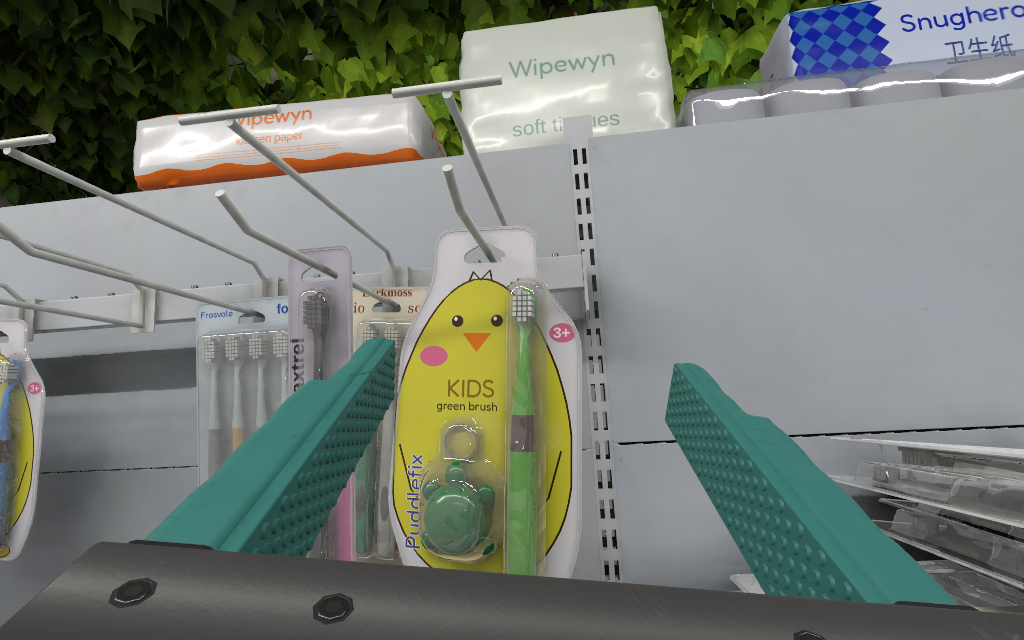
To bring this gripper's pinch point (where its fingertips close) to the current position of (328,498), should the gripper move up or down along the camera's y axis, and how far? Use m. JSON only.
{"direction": "down", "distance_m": 0.021}

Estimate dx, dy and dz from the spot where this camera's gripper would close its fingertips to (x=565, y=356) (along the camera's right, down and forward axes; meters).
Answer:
(0.023, -0.002, 0.104)

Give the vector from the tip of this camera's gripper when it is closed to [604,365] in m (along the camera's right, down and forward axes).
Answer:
(0.081, 0.021, 0.320)

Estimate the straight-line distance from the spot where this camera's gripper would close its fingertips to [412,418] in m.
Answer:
0.14

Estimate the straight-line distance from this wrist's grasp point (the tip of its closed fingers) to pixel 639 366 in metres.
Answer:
0.34

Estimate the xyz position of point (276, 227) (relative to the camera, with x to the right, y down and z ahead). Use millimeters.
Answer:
(-257, -101, 596)

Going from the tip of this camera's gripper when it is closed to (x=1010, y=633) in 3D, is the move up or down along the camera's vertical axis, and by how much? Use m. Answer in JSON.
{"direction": "down", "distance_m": 0.018}

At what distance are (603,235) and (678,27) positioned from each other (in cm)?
141.8

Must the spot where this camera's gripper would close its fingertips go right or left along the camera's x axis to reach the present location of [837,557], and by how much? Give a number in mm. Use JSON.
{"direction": "right", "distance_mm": 52}

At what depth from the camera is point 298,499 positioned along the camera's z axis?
11.5cm

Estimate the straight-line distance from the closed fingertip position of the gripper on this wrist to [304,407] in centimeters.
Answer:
9.0

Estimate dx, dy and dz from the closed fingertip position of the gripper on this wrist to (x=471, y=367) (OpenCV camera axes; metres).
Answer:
(-0.032, 0.005, 0.117)

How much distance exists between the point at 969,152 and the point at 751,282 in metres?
0.23

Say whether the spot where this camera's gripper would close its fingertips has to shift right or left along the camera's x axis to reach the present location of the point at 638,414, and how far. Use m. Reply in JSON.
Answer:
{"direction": "right", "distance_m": 0.111}

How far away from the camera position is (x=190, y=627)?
0.203ft

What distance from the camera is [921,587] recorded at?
0.09 metres

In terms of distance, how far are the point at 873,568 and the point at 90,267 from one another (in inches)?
15.61

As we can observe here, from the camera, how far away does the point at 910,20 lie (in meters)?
0.70

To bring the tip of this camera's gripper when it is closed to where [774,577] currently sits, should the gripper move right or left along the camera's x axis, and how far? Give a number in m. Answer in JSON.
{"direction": "right", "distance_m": 0.049}

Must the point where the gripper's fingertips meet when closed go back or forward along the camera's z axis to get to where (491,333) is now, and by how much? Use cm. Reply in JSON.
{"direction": "forward", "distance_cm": 11.6}
